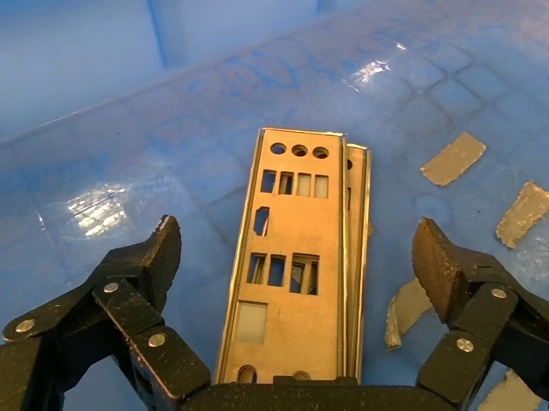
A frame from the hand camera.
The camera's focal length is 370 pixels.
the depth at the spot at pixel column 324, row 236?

Approximately 16 cm.

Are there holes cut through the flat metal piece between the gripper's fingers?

Yes, several.

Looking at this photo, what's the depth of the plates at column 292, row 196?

Its depth is about 17 cm.

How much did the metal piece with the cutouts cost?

The photo can't tell us its price.

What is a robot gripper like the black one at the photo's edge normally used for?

Grasping and moving objects.

